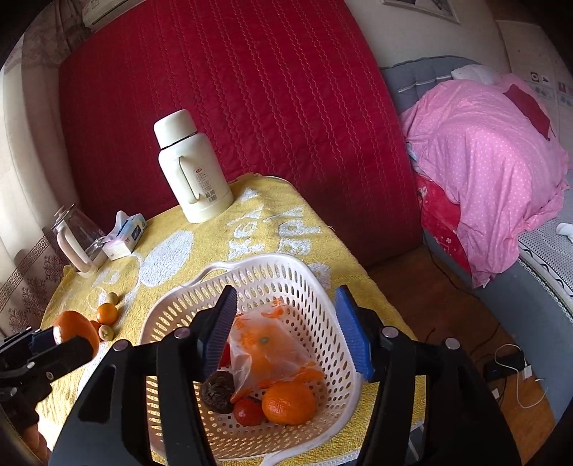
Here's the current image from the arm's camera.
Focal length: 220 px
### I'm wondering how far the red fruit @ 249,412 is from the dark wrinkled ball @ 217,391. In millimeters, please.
About 35 mm

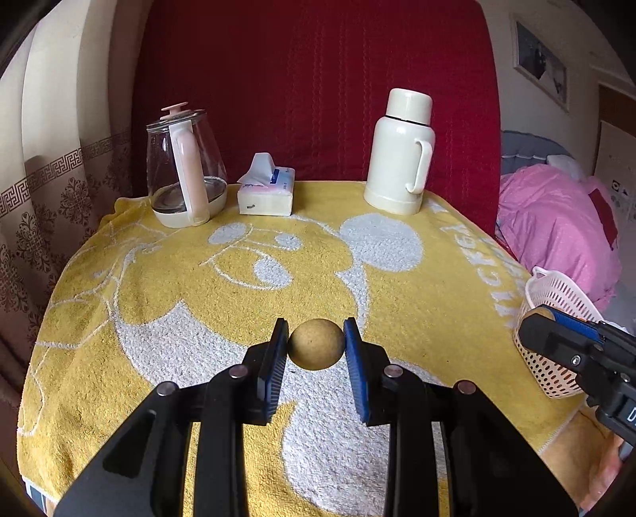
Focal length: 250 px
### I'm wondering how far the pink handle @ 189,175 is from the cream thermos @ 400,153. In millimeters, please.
About 347 mm

